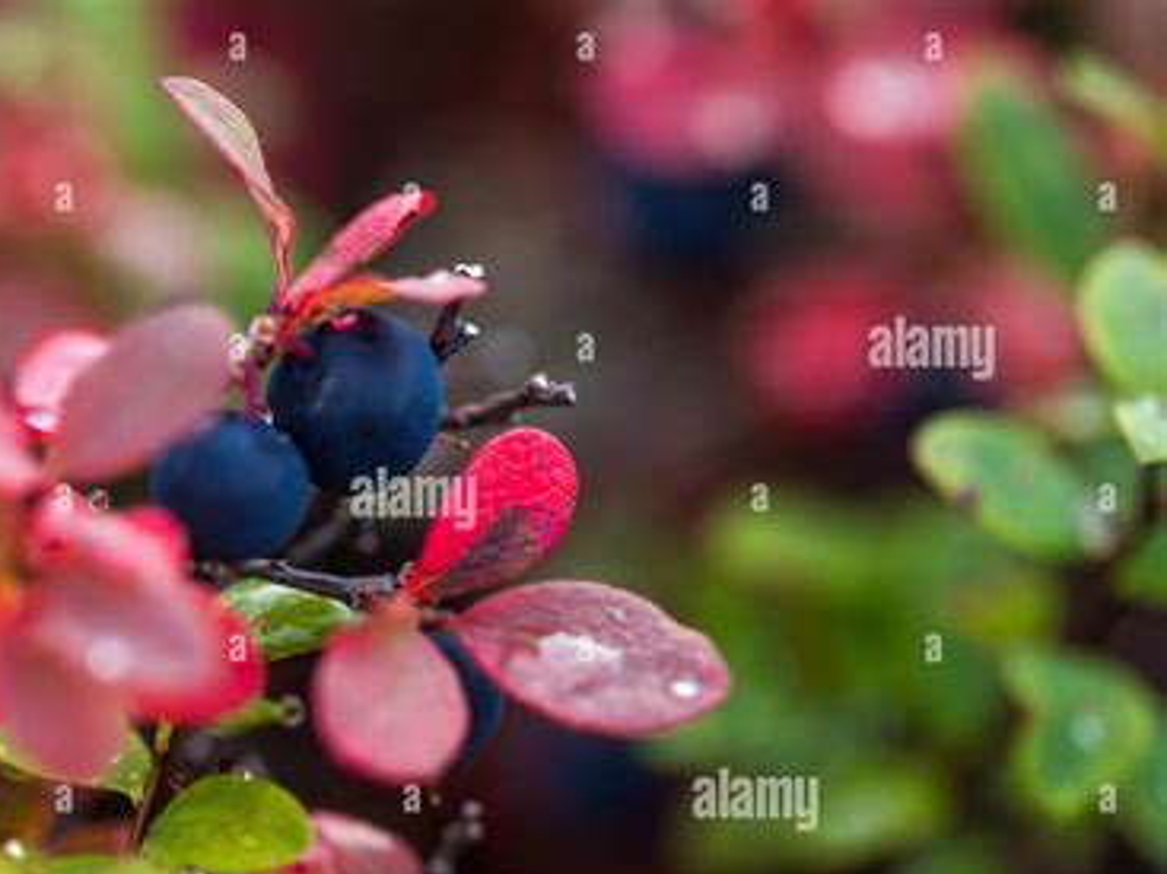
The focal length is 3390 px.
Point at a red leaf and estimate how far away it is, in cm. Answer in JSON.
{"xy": [596, 659], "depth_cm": 15.9}
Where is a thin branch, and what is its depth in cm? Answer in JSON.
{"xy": [310, 580], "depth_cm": 16.4}
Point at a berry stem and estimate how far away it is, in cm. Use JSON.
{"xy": [510, 405], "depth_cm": 16.9}
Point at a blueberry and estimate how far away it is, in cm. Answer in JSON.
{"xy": [360, 398], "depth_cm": 16.1}
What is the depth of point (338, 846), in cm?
17.6
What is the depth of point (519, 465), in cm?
16.6
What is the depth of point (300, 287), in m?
0.162
